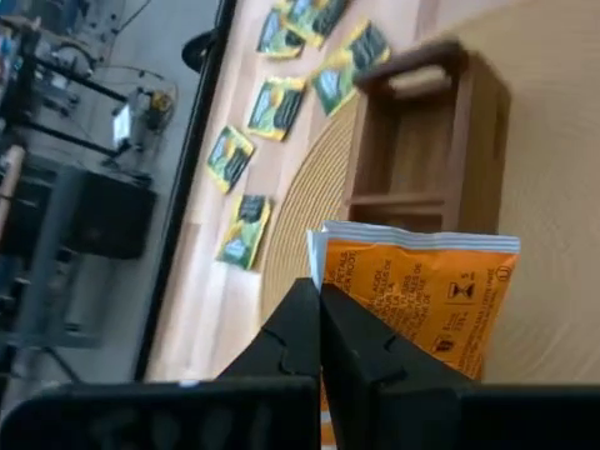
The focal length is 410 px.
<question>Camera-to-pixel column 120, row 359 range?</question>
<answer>260.3 centimetres</answer>
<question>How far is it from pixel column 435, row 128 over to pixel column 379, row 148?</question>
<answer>3.9 centimetres</answer>
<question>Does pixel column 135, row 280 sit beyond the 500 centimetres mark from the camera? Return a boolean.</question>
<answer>false</answer>
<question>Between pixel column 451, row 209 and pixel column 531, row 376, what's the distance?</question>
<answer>9.5 centimetres</answer>
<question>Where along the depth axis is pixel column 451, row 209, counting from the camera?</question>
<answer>21.0 centimetres</answer>
